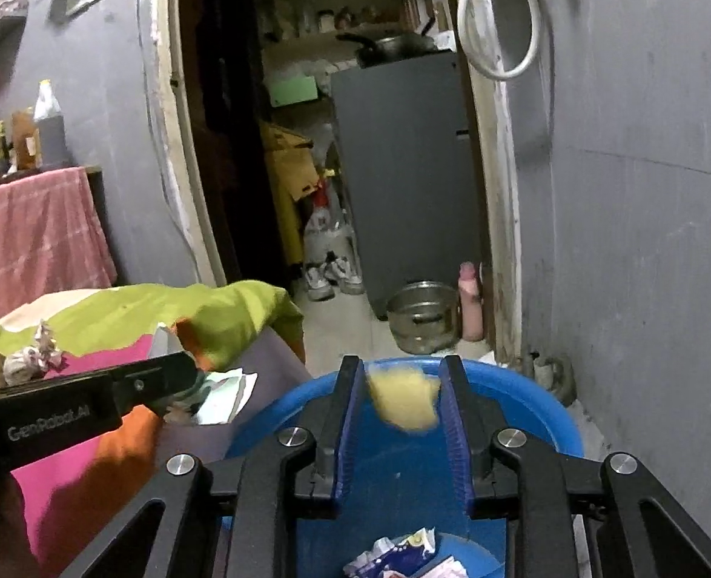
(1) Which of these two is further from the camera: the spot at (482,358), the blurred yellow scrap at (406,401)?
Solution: The farther one is the spot at (482,358).
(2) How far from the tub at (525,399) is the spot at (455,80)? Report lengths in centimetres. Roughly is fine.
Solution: Best guess: 104 centimetres.
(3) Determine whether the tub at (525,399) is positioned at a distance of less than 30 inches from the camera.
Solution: Yes
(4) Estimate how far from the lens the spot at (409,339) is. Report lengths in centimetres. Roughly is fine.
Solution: Around 106 centimetres.
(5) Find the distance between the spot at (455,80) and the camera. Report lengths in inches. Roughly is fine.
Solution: The camera is 39 inches from the spot at (455,80).
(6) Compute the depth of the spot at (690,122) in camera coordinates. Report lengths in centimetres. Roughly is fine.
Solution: 28 centimetres or so.
